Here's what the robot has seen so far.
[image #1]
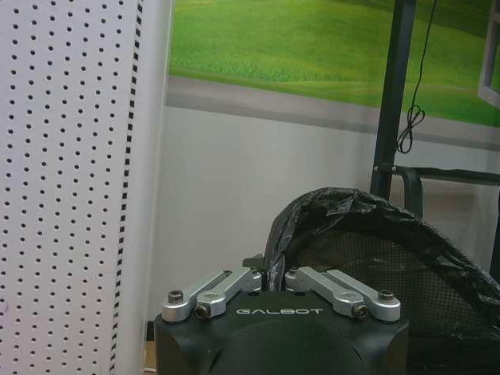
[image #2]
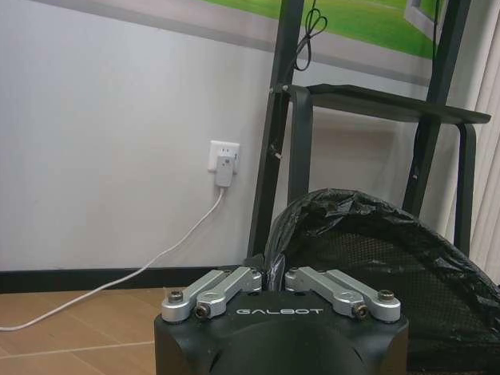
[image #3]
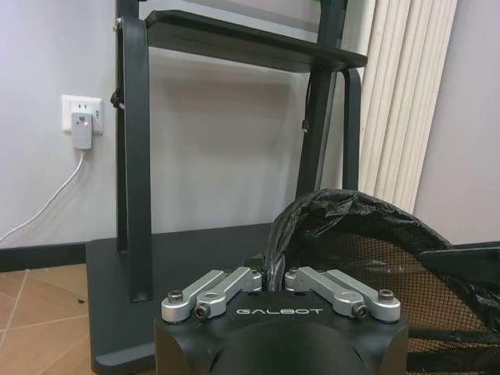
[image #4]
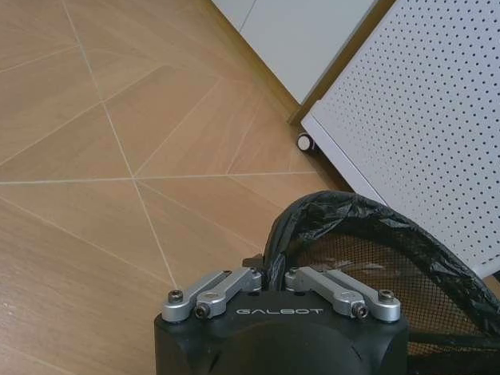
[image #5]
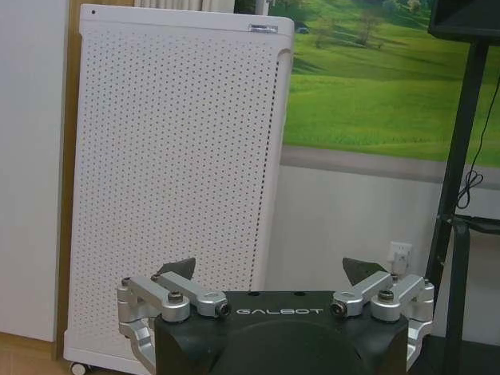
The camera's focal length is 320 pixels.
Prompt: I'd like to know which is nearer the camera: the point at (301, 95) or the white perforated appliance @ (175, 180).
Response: the white perforated appliance @ (175, 180)

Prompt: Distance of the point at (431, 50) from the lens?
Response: 117.0 centimeters

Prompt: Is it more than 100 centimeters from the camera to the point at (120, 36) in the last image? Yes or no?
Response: no

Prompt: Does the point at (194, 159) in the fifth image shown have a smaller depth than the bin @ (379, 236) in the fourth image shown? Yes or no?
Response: no

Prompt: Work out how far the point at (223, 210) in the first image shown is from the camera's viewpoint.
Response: 93.6 centimeters

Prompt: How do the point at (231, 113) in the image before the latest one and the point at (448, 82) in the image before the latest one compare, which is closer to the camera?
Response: the point at (448, 82) in the image before the latest one

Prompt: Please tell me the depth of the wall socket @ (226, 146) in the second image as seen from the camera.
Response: 87.2 centimeters

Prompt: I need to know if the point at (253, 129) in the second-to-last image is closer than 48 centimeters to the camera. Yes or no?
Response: no

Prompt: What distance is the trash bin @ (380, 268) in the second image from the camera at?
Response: 29.0 centimeters

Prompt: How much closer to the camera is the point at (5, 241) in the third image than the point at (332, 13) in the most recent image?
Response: 45.1 centimeters

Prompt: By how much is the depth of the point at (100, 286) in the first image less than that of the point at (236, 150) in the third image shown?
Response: 57.1 centimeters

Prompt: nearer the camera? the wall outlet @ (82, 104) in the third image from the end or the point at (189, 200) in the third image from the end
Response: the wall outlet @ (82, 104) in the third image from the end

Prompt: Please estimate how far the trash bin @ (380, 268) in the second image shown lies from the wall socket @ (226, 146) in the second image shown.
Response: 63.9 centimeters

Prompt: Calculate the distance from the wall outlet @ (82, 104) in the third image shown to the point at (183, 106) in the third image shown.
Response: 24.1 centimeters

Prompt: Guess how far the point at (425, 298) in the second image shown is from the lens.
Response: 27.7 centimeters

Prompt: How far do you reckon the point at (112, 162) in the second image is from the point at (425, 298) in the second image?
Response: 74.4 centimeters

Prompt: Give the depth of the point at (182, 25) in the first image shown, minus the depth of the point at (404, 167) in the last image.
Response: -36.1 centimeters

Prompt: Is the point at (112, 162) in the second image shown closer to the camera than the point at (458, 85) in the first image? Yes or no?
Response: yes

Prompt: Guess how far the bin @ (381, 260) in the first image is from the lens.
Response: 30.1 centimeters

